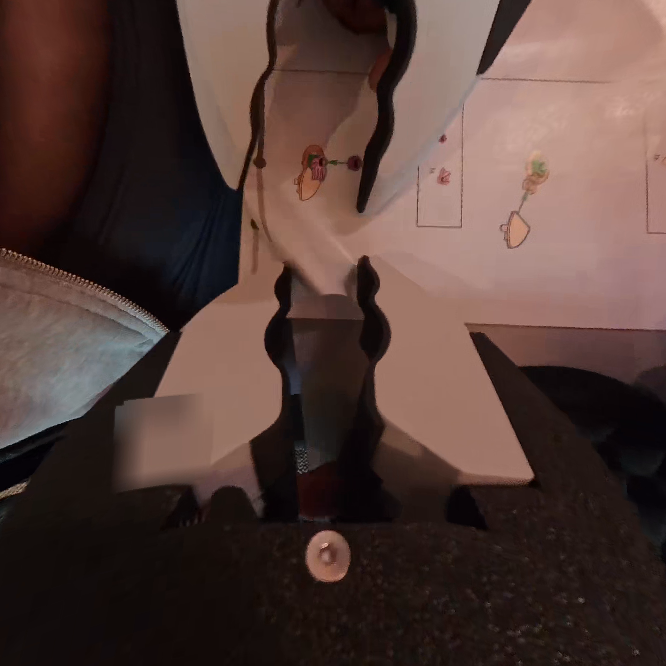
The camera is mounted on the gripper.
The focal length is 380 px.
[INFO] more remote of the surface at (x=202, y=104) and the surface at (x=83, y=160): the surface at (x=83, y=160)
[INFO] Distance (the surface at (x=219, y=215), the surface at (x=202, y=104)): 14 cm
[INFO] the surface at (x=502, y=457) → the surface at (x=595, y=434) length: 8 cm
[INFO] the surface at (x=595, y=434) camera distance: 12 cm
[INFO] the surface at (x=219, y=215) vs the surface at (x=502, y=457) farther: the surface at (x=219, y=215)
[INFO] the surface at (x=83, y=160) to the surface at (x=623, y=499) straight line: 22 cm
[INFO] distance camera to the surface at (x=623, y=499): 6 cm
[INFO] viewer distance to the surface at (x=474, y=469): 7 cm
